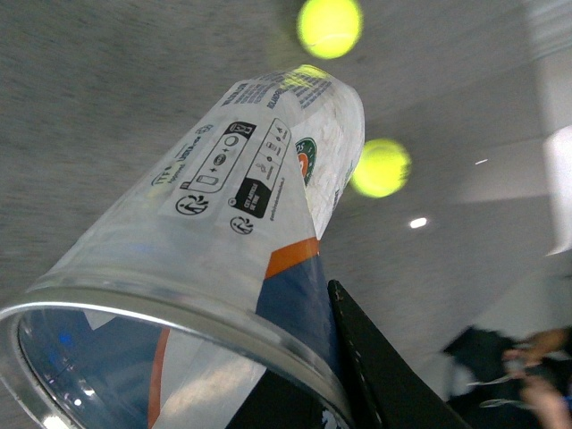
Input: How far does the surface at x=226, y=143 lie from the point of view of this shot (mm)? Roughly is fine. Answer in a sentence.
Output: The surface at x=226, y=143 sits about 97 mm away.
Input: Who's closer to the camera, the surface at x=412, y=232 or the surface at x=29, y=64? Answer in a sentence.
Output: The surface at x=29, y=64 is closer.
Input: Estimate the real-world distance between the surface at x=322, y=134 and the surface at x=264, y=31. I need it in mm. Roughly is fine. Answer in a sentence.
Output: My estimate is 260 mm.
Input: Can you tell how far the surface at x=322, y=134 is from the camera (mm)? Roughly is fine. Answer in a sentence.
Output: It's about 163 mm away.
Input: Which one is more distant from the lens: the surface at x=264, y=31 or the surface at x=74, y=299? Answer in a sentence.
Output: The surface at x=264, y=31 sits farther back.
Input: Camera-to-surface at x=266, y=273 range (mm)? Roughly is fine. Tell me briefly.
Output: 70 mm, roughly.
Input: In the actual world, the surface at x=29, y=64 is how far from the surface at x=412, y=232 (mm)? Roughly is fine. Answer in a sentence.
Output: It's about 460 mm.
